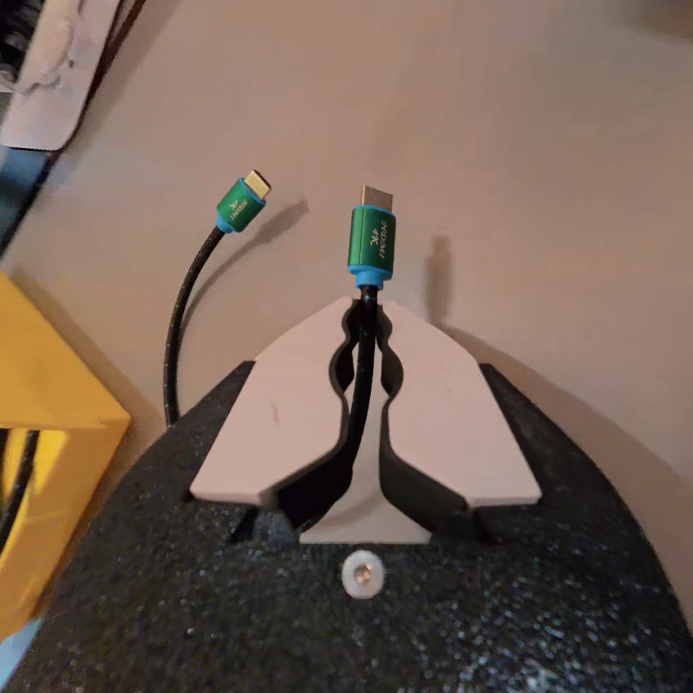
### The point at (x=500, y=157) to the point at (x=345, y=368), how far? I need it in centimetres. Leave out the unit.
14.2

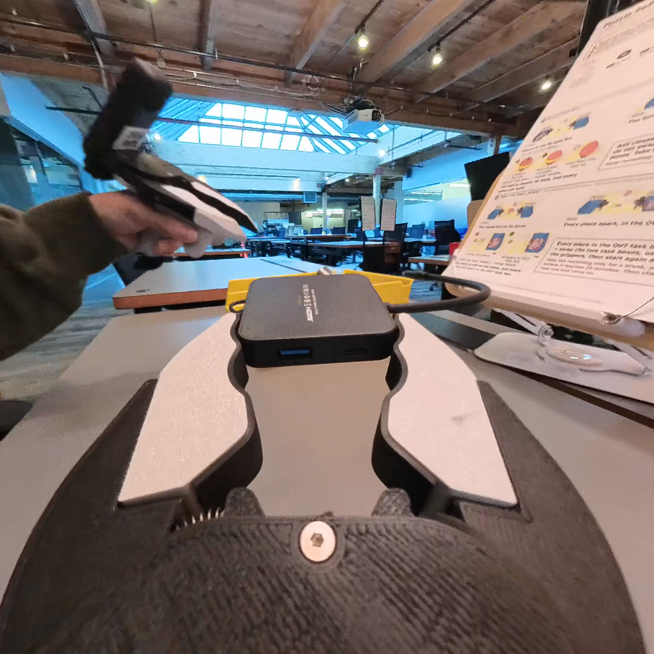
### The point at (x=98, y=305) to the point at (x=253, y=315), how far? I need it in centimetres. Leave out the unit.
504.3

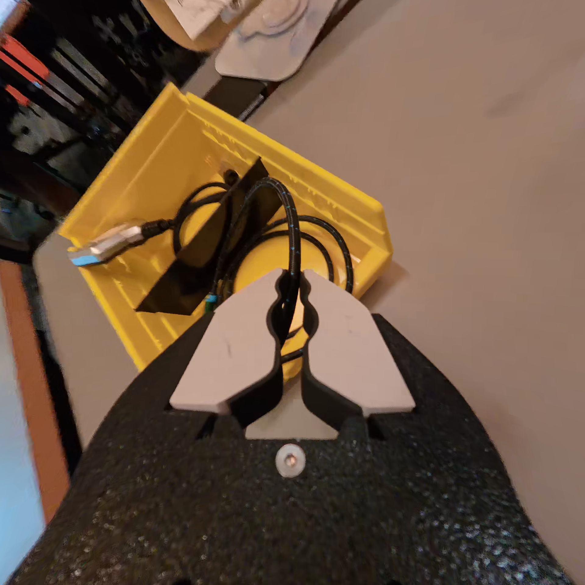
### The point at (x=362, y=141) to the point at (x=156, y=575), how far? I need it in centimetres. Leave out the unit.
35.0

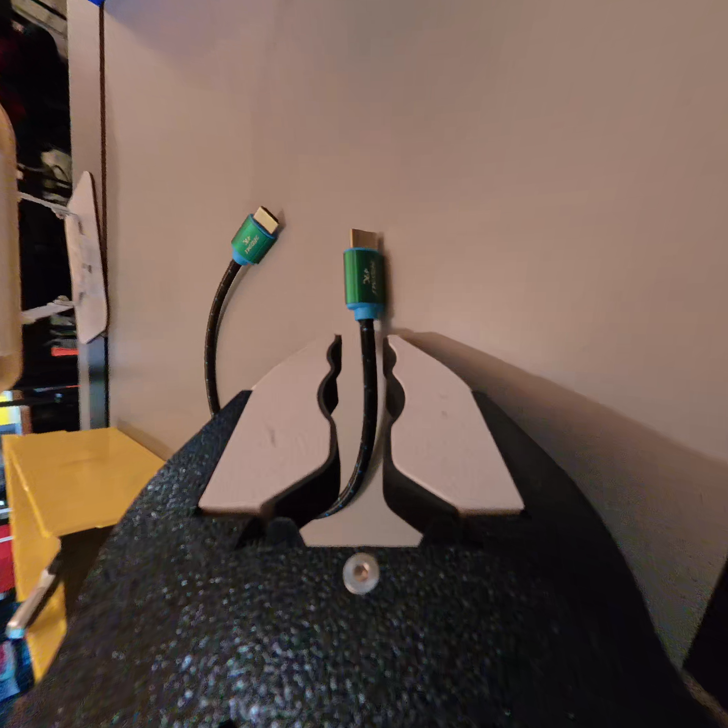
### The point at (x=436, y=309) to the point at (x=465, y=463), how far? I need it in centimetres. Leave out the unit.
7.9

